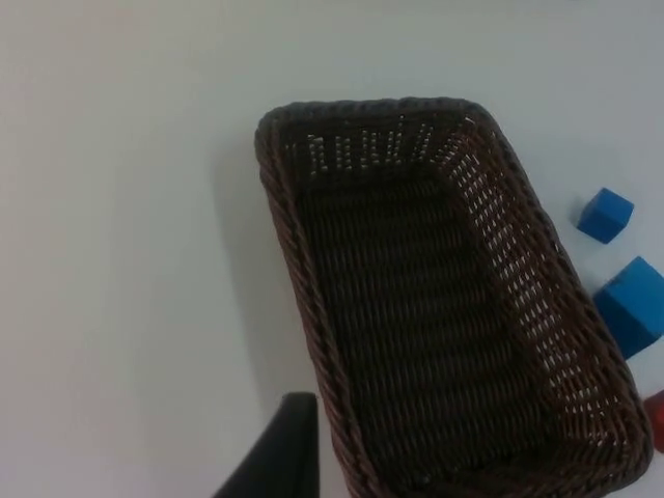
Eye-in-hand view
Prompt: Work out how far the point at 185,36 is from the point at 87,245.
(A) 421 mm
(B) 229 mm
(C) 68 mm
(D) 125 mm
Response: B

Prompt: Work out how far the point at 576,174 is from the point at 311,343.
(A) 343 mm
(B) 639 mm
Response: A

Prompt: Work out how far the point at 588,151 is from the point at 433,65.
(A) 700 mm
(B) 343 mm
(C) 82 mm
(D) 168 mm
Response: D

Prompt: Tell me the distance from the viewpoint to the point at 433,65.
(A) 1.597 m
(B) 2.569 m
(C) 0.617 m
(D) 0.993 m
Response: C

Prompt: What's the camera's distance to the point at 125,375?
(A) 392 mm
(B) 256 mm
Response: A

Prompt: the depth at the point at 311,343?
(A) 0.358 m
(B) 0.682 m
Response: A

